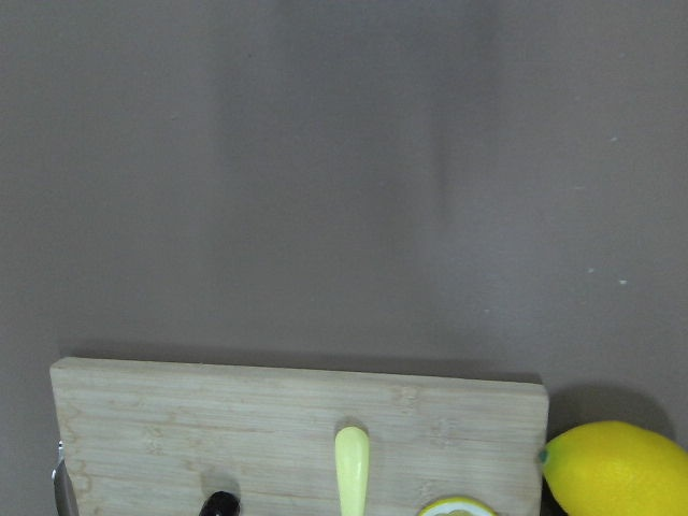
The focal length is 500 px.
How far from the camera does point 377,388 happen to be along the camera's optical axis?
314 millimetres

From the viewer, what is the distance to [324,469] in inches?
13.05

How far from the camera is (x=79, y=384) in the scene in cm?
34.6

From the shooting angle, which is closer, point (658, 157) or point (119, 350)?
point (658, 157)

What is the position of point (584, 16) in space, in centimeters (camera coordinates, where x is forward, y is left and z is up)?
(26.8, -12.9, 13.0)

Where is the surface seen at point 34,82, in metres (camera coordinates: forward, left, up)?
(0.323, 0.202, 0.114)

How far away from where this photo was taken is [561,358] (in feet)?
1.01

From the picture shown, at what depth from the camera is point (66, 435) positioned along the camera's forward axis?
14.03 inches

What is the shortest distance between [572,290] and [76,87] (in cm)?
33.6

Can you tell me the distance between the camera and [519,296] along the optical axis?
304mm

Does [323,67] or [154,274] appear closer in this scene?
[323,67]

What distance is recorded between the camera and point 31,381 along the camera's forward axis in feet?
1.22

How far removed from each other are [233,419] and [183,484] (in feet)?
0.22

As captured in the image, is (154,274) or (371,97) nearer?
(371,97)

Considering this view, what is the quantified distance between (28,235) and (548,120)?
349 millimetres

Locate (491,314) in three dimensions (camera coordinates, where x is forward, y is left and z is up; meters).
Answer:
(0.309, -0.091, -0.036)

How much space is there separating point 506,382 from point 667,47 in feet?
0.69

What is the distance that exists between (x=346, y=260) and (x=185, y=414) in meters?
0.15

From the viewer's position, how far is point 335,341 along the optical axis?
12.94 inches

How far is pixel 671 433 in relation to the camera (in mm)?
307

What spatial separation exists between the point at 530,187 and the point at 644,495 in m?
0.17
